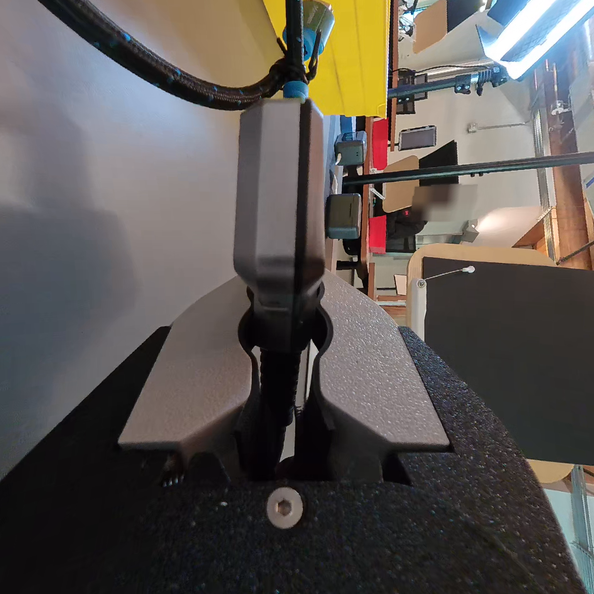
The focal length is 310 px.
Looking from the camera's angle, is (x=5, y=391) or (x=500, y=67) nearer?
(x=5, y=391)

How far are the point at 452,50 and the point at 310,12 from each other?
6.612 m

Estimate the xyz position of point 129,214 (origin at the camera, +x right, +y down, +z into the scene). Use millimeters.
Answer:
(-74, -36, 134)

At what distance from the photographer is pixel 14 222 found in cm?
9.2

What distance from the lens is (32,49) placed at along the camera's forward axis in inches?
3.72

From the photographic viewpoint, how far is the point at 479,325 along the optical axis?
1.571 ft

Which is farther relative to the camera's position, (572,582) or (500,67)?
(500,67)

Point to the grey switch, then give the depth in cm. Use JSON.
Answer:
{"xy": [272, 195], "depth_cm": 6.7}

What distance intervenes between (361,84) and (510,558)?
0.403 m

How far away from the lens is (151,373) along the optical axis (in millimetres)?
77

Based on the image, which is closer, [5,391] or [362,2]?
[5,391]

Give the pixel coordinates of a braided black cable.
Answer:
(112, 39)

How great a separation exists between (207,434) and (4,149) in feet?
0.333

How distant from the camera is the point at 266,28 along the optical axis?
27.3cm

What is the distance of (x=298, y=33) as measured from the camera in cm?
11.3

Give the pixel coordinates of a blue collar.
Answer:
(294, 91)

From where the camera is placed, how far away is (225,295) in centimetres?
10.7

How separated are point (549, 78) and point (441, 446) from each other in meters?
5.759

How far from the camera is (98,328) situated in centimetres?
12.1

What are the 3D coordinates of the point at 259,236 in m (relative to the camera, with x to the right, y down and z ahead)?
(-0.008, -0.013, 0.068)
